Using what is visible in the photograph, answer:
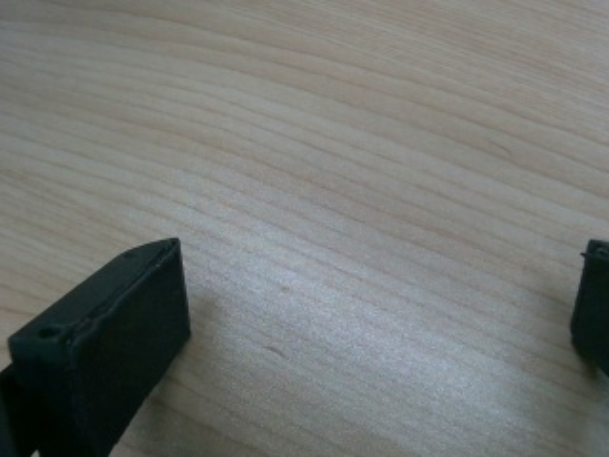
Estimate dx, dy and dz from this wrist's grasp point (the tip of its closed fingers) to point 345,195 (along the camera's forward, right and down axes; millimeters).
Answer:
(2, -8, -16)

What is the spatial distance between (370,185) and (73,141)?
0.090 meters

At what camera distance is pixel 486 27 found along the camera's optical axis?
0.456 feet

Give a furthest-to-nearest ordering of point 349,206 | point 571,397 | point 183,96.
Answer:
point 183,96 > point 349,206 > point 571,397

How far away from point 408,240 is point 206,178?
0.059 metres

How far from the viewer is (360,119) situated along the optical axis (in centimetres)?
12.5

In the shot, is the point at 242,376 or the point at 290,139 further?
the point at 290,139

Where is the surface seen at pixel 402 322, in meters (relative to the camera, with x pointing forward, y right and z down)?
(0.096, 0.023, 0.022)

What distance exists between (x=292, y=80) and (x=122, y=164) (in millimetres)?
57

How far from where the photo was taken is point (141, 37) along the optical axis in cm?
14.9

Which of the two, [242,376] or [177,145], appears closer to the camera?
[242,376]

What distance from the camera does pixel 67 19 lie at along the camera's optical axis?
6.15 inches

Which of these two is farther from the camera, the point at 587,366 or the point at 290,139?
the point at 290,139

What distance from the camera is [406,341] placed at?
0.094m

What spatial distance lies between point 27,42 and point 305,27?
0.097 meters

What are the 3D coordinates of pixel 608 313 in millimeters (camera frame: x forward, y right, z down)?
(69, 55, 15)

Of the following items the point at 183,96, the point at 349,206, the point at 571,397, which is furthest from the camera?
the point at 183,96

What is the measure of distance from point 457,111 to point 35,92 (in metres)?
0.135

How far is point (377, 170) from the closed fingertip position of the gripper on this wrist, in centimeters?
2.3

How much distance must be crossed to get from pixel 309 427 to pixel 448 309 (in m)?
0.041

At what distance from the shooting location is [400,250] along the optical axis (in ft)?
0.343

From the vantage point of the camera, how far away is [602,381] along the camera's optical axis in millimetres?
86

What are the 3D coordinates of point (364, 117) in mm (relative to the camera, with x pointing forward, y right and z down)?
(125, 19, -34)

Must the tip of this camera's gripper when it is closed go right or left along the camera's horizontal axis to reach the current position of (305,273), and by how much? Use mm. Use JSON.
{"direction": "left", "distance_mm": 19}

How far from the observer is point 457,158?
0.115m

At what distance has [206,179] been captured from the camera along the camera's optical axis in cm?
12.0

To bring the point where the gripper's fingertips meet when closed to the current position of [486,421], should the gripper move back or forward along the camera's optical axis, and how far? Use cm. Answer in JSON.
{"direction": "back", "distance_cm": 2.6}
